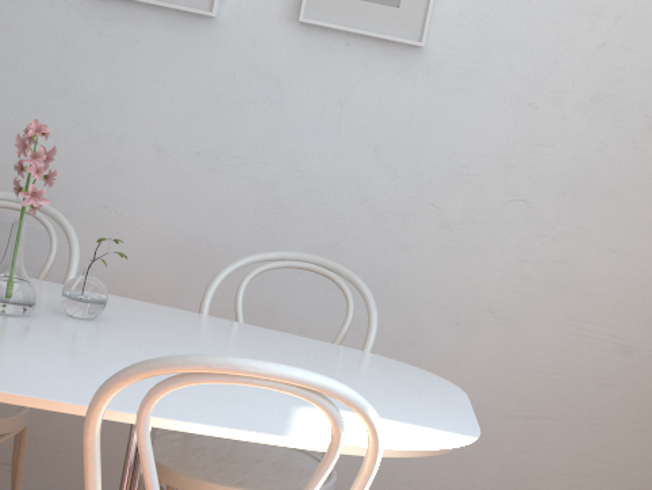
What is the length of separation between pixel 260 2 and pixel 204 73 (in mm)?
222

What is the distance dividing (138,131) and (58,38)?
11.7 inches

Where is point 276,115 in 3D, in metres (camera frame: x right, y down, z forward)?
(-0.12, -0.32, 3.00)

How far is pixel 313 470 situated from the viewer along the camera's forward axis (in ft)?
8.10

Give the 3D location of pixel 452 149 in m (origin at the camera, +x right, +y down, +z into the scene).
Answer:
(0.32, -0.24, 3.00)

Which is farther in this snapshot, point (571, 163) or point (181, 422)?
point (571, 163)

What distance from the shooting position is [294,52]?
299cm

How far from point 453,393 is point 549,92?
1.04 metres

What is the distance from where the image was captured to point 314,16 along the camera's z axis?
9.63 feet

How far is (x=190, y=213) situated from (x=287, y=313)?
1.15ft

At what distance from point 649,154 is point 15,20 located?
1.60m

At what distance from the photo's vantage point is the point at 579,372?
304 cm

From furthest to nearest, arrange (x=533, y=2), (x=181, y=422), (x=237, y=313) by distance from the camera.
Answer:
1. (x=533, y=2)
2. (x=237, y=313)
3. (x=181, y=422)

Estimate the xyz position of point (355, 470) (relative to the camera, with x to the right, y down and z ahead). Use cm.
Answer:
(8, 58, 309)

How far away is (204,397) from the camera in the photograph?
1842 millimetres

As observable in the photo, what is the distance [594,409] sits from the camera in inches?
120

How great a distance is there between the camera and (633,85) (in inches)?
117

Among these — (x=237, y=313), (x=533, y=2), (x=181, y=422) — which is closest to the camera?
(x=181, y=422)

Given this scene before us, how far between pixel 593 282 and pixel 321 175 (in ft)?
2.43

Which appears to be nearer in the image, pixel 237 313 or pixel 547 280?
pixel 237 313

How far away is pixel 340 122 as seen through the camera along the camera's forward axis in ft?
9.84

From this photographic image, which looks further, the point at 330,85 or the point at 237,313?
the point at 330,85

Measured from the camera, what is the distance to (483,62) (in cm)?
297
